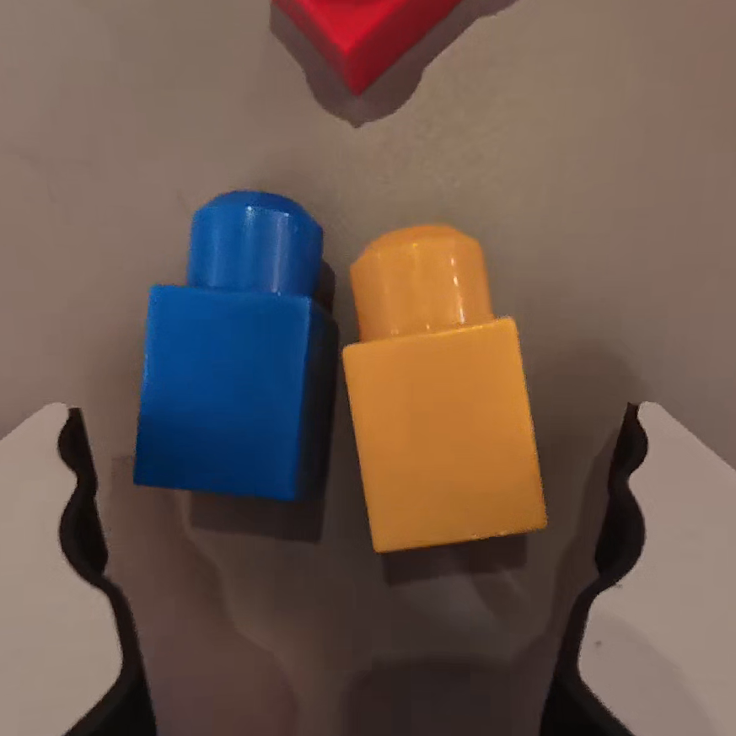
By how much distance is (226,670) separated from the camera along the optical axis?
0.502 feet

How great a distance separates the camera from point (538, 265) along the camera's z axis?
0.153 meters

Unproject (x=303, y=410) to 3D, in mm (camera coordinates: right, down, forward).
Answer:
(-12, 8, 127)

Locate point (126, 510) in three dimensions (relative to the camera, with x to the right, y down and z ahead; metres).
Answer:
(-0.058, 0.035, 0.158)

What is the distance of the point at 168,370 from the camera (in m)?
0.127

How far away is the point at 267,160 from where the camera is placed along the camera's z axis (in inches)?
6.33

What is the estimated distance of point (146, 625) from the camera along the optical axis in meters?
0.156

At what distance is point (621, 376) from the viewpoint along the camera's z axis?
0.149 m

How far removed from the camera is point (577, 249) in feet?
0.498

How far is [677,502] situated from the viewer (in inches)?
3.71

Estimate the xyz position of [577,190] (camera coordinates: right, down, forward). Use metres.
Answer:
(0.045, -0.037, 0.153)

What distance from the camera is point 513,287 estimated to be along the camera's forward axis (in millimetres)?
153
